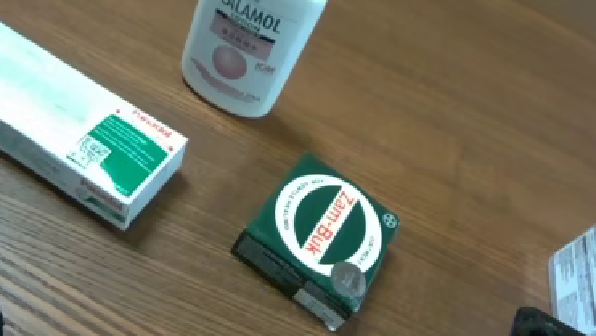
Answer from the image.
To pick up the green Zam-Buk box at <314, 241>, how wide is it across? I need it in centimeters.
The green Zam-Buk box at <314, 241>: about 6.0 centimeters.

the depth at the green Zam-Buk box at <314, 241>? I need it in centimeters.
It's 24.5 centimeters away.

